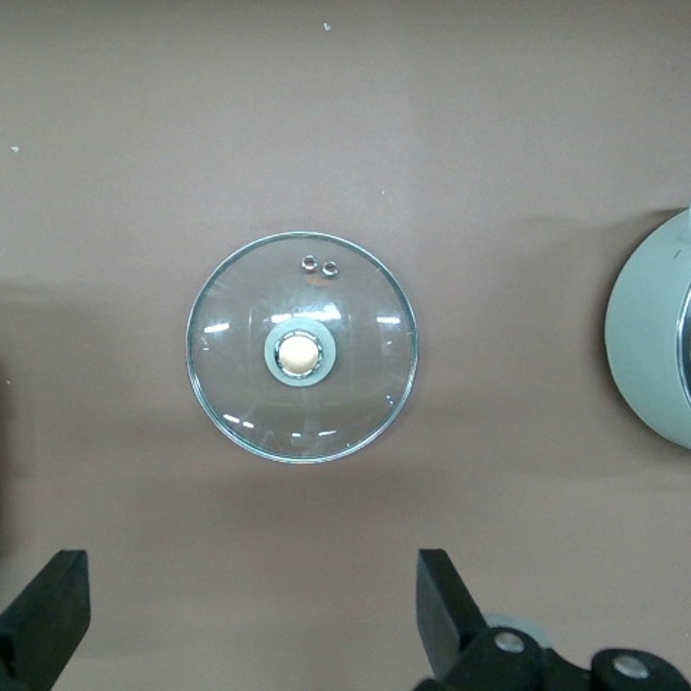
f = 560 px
Distance, please: fingertips to the lid at column 303, row 330.
=> 38.0 centimetres
